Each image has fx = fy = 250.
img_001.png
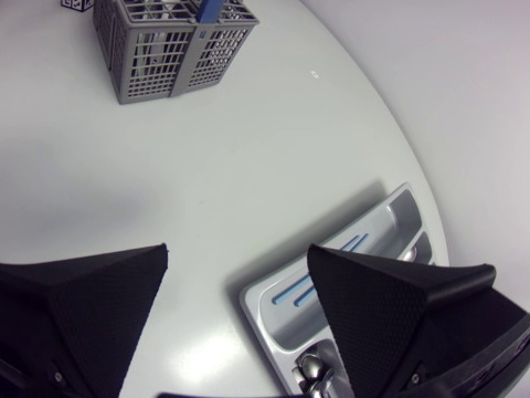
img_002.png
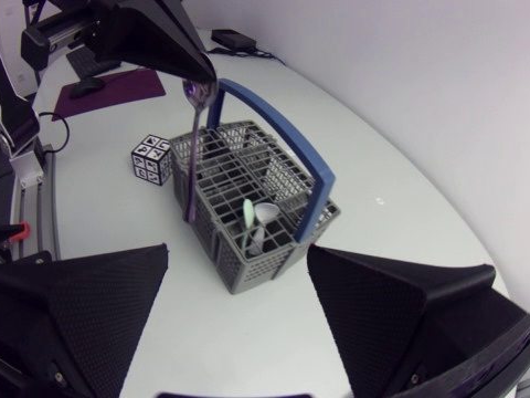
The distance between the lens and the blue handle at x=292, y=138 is 227 mm.
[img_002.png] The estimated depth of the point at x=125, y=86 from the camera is 644 mm.
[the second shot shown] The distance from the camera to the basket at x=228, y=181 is 307 mm.
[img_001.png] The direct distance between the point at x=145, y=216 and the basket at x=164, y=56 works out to 161 mm.
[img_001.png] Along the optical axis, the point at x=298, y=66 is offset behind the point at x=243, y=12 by 230 mm.
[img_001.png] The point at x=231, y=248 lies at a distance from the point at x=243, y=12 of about 260 mm.
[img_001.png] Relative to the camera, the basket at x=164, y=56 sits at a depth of 203 mm.
